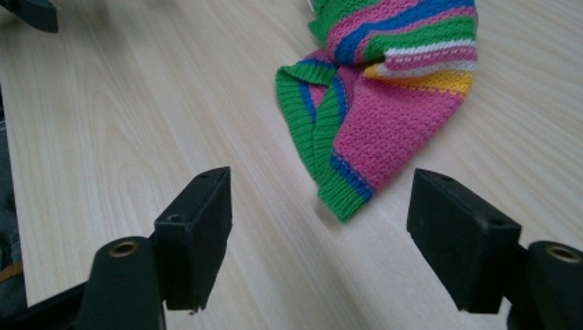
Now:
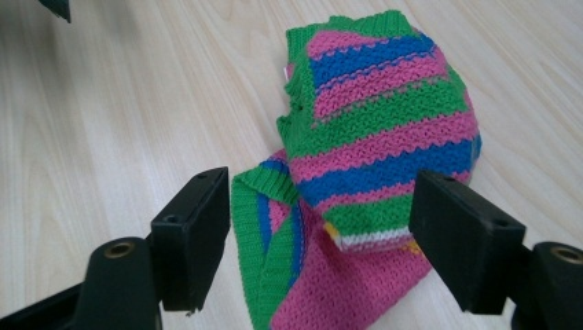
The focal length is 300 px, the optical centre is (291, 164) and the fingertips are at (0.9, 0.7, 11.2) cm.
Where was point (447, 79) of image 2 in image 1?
out of view
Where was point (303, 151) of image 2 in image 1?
[339, 16]
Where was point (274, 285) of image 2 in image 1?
[326, 138]
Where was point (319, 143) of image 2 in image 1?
[352, 2]
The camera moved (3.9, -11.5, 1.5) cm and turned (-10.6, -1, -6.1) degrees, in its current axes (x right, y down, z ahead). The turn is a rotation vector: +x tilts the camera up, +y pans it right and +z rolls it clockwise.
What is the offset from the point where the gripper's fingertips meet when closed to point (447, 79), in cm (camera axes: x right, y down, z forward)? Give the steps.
Match in image 1: out of view, so can't triangulate
Estimated depth ~ 13.9 cm
Right of the camera = (x - centre x) * depth / focal length = (447 - 291) * 13.9 / 300 = 7.2 cm
Down from the camera = (y - centre y) * depth / focal length = (79 - 164) * 13.9 / 300 = -3.9 cm
Offset = (right, down, depth) - fingertips = (7.2, -3.9, 13.9) - (0.9, 0.7, 11.2) = (6.3, -4.6, 2.7) cm
Between the fingers? no
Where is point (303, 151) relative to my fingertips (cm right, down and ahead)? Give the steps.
Match in image 1: (339, 16)
Lens distortion: small
Corrected for the turn = (339, 16) rotated by (10.6, 1, 6.1) degrees = (371, -54)
Shift in y = -54 - 151 = -205 px
Pixels from centre = -54 - 164 = -218 px
Depth = (focal length * move down - pixels from centre * move ahead) / shift = (300 * (-11.5) - (-218) * 1.5) / (-205) = (-3450 - (-327)) / (-205) = -3123 / (-205) = 15.2 cm
Right of the camera = (x - centre x) * depth / focal length = (303 - 291) * 15.2 / 300 = 0.6 cm
Down from the camera = (y - centre y) * depth / focal length = (151 - 164) * 15.2 / 300 = -0.7 cm
Offset = (right, down, depth) - fingertips = (0.6, -0.7, 15.2) - (0.9, 0.7, 11.2) = (-0.3, -1.4, 4.0) cm
Between the fingers? no
